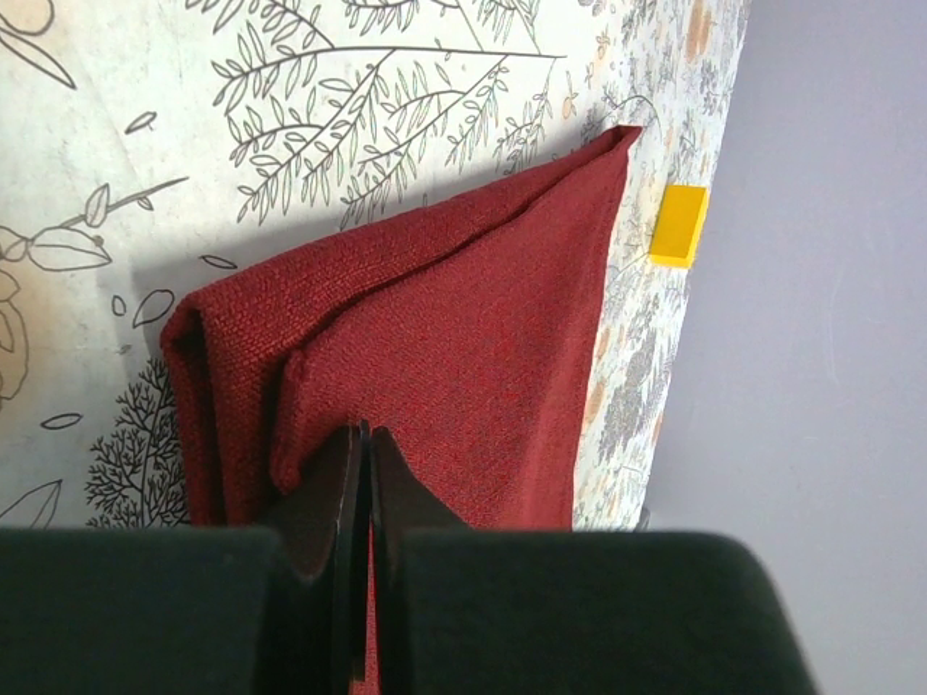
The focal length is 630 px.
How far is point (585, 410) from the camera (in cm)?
37.4
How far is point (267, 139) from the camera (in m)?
0.11
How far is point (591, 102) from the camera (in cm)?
25.6
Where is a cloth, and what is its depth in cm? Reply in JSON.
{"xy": [410, 326], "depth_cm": 15.4}
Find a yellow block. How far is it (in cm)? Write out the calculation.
Pixel: (684, 203)
Opposite edges: (669, 265), (689, 187)
Apparent size = √((689 − 669)² + (265 − 187)²) = 81 px
Actual size ≈ 5.4 cm
Distance = focal length × actual size ÷ apparent size = 630 × 5.4 ÷ 81 = 42.0 cm
